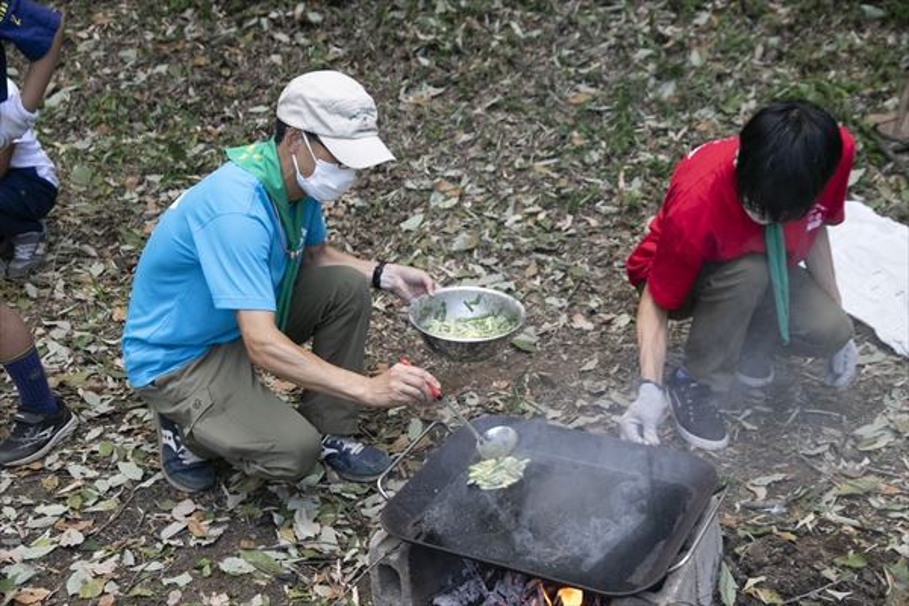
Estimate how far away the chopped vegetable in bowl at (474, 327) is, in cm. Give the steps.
Edges: (424, 331), (515, 322)
Actual span ≈ 34.9 cm
Span in pixels = √((515 − 424)² + (331 − 322)²) = 91 px
Focal length ≈ 1010 px
Depth = focal length × actual span ÷ span in pixels = 1010 × 34.9 ÷ 91 = 387.4 cm
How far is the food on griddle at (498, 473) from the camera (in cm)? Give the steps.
Edges: (466, 475), (527, 466)
Actual span ≈ 20.0 cm
Span in pixels = √((527 − 466)² + (475 − 466)²) = 62 px
Depth = focal length × actual span ÷ span in pixels = 1010 × 20.0 ÷ 62 = 325.8 cm
